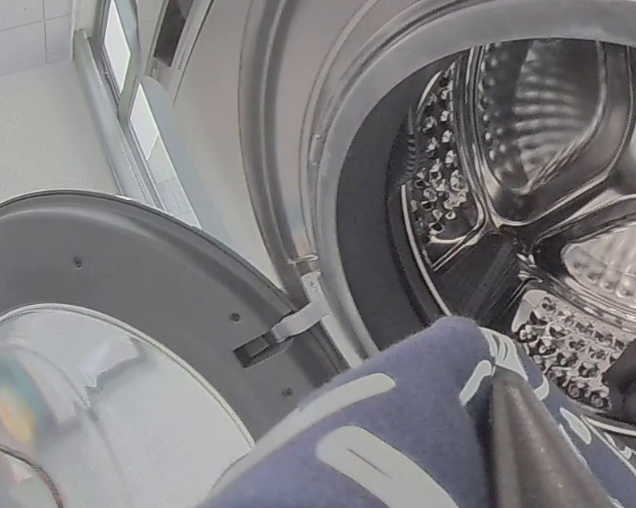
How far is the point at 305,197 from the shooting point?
0.275m

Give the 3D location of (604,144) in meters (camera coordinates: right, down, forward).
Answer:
(0.278, -0.100, 0.335)

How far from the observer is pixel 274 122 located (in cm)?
25.5

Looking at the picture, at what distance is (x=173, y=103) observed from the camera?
0.381m

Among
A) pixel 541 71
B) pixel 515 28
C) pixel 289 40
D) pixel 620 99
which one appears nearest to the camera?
pixel 515 28

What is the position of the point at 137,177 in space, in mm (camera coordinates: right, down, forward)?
(-1366, -510, 3162)

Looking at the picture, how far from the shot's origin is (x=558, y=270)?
1.569ft

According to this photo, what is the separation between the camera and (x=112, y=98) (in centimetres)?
317.0

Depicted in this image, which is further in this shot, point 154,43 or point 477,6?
point 154,43

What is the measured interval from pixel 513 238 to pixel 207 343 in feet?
1.242

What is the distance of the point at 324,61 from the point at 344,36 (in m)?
0.022

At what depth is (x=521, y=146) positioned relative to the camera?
1.421 feet

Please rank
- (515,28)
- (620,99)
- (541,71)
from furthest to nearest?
(541,71) > (620,99) > (515,28)

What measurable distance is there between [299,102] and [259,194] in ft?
0.340

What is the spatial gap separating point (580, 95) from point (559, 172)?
0.094m

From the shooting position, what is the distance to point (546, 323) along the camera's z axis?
1.545 ft

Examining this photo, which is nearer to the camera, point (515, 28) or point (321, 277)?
point (515, 28)

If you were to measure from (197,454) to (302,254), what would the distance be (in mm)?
168

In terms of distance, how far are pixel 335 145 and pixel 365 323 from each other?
0.130 meters

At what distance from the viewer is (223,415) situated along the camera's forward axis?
1.070 ft

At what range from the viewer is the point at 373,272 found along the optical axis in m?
0.283

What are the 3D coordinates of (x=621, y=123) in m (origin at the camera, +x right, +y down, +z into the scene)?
(0.281, -0.115, 0.308)

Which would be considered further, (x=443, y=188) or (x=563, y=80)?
(x=443, y=188)
